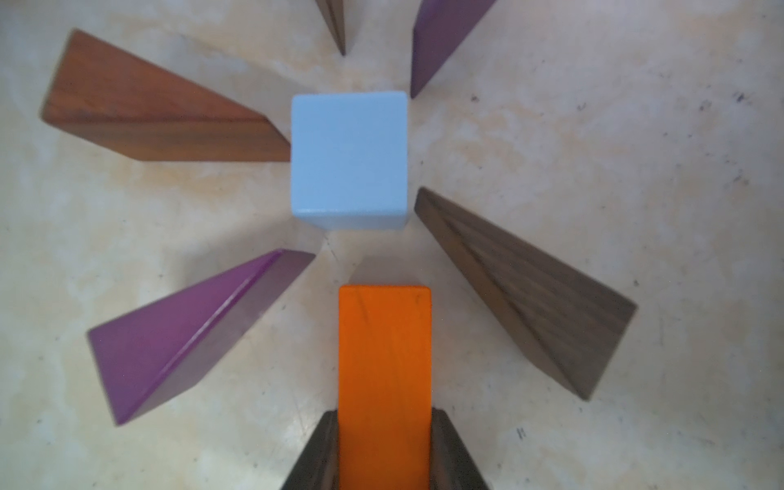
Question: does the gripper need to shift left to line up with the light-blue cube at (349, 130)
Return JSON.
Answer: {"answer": true}

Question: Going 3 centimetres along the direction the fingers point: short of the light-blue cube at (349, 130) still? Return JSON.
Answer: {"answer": false}

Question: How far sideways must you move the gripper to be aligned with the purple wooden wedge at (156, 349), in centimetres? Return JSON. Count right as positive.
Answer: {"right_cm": -6.2}

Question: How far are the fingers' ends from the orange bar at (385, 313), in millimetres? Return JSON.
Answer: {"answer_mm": 39}

